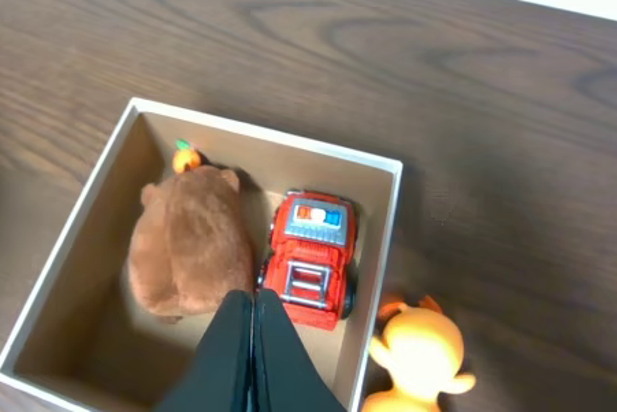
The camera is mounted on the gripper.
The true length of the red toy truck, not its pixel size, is 85 mm.
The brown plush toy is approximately 77 mm in width.
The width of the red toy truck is 53 mm.
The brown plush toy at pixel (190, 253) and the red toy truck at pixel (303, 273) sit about 73 mm from each other.
